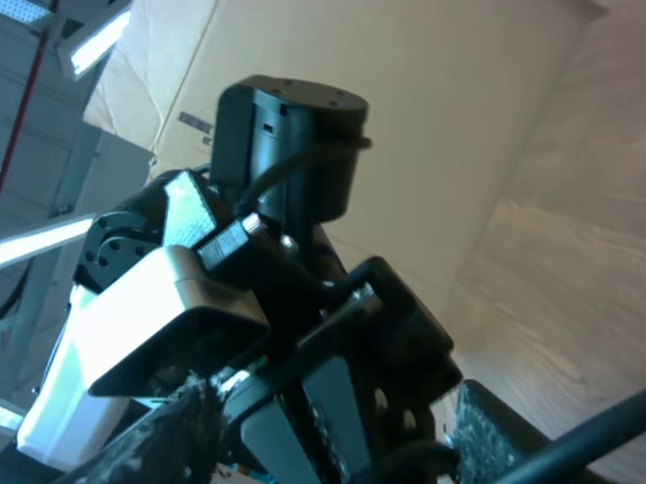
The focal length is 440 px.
(1) Judging from the image, how far is the surface at <65, 178> from the surface at <524, 442>, in millimetres?
Solution: 4129 millimetres
(2) Please tell me the depth of the surface at <524, 442> as seen from the camera. Report lengths in millimetres.
Solution: 64 millimetres
(3) Determine the distance from the surface at <517, 36> to the surface at <493, 147>. Report lengths in millimetres.
Solution: 216 millimetres
(4) Please report the distance between the lens and the surface at <493, 147>. Report lengths in millimetres.
Solution: 885 millimetres
(5) How much distance separates the camera from the surface at <360, 180>, in millimetres?
Solution: 910 millimetres
(6) Would you say the surface at <206, 62> lies more than 430 millimetres from where the camera is?
Solution: yes
